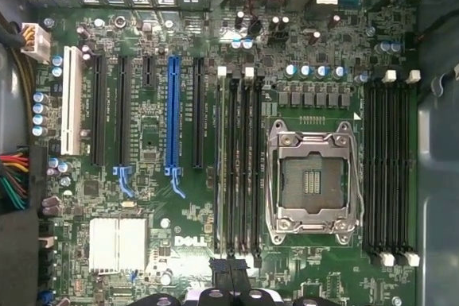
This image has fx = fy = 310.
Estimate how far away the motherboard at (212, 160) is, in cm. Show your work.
Physical span ≈ 30.7 cm
Edges: (48, 164), (414, 157)
Span in pixels = √((414 − 48)² + (164 − 157)²) = 366 px
Distance = focal length × physical span / span in pixels = 310 × 30.7 / 366 = 26.0 cm
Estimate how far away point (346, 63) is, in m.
0.268
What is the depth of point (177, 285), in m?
0.260
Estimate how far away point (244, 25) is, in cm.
26.6
